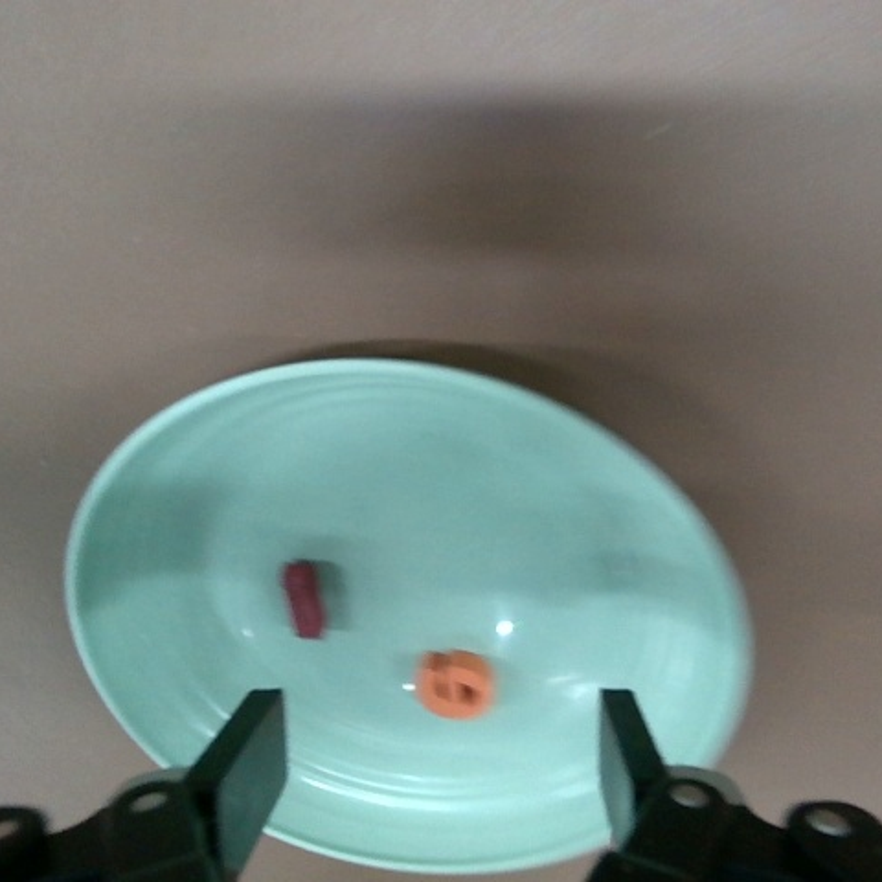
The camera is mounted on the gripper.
1. Give the vertical distance between the gripper's pointing direction and the green plate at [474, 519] in the hand-mounted camera view. Measure in centimeters. Count down as positive.
-3.8
2. Along the approach direction, how far is the green plate past the fingertips, in centimeters?
4.4
3. Where does the green plate sit laterally compared with the fingertips, in centimeters? Count right as positive.
0.7
